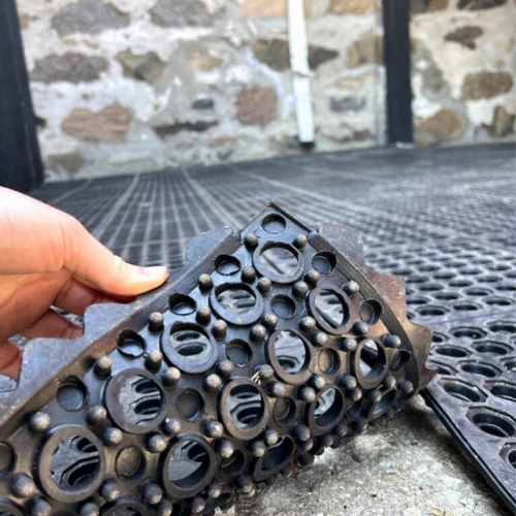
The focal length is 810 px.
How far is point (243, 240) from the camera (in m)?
1.13
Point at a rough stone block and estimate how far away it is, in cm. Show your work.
Position in the image: (282, 56)
Opposite edges: (253, 52), (335, 57)
Apparent size = √((335 − 253)² + (57 − 52)²) = 82 px
Actual size ≈ 32.0 cm
Distance from the camera = focal length × actual size ÷ apparent size = 810 × 32.0 ÷ 82 = 316.1 cm
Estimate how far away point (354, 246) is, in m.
1.16
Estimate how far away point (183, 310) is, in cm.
110.2
